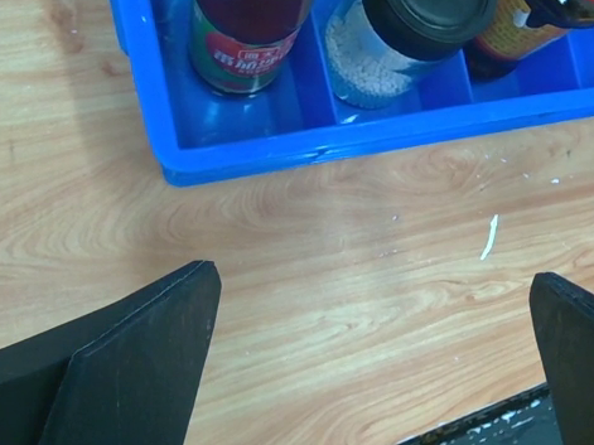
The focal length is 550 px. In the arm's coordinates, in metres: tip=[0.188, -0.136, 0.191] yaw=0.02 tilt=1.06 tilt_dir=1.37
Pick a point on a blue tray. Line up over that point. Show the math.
Blue tray: pixel (307, 132)
Spot straight below the gripper: (263, 282)
Gap right in the picture ~ 0.002 m
Gap up in the picture ~ 0.067 m
Picture right, in the arm's axes = (cos(yaw), sin(yaw)) = (cos(0.02), sin(0.02)) = (1.000, 0.020)
Picture up, in the arm's axes = (-sin(yaw), cos(yaw)) = (-0.020, 1.000)
Move = gap right * picture right + gap up * picture up = 0.002 * (1.000, 0.020) + 0.067 * (-0.020, 1.000) = (0.001, 0.067) m
Goal = tip + move = (0.188, -0.136) + (0.001, 0.067) = (0.189, -0.069) m
Distance to move = sqrt(0.001**2 + 0.067**2) = 0.067 m
Lined up to begin with (within 0.02 m)? 0.067 >= 0.02, so no
